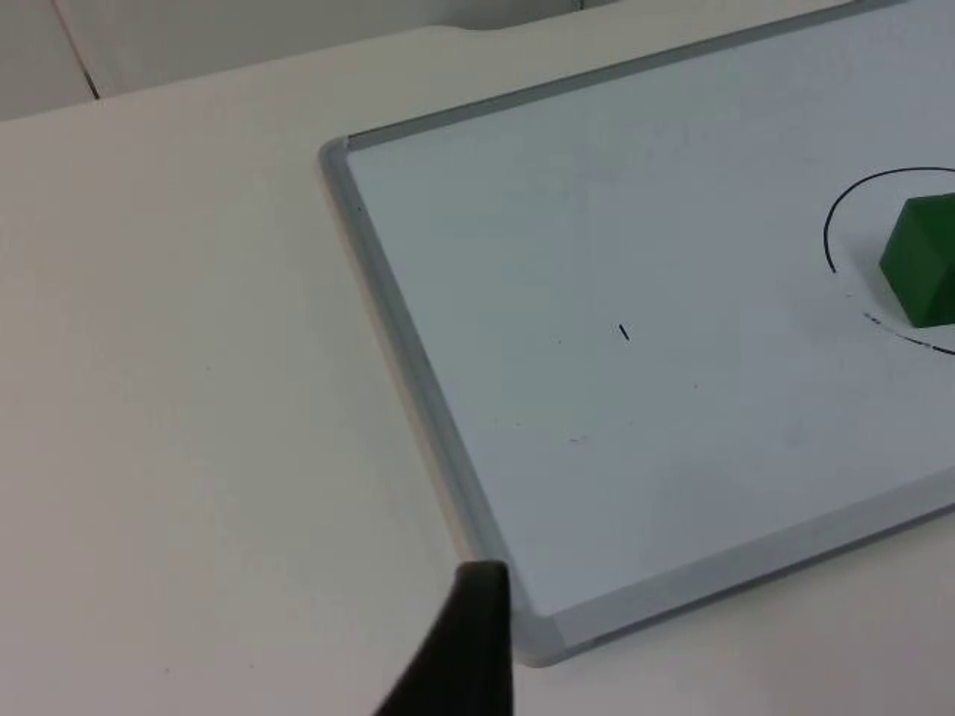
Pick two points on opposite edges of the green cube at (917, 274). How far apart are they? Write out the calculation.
Real size ≈ 6.8 cm
Edge pixels: (917, 199), (917, 327)
Apparent size = 327 - 199 = 128 px
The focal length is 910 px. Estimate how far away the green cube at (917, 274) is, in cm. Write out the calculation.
Distance from the camera = focal length · real size / apparent size = 910 · 6.8 / 128 = 48.3 cm
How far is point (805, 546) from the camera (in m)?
0.42
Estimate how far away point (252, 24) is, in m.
0.69
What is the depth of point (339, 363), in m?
0.51
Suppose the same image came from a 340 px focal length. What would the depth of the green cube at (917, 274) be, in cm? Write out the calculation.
Distance from the camera = focal length · real size / apparent size = 340 · 6.8 / 128 = 18.1 cm
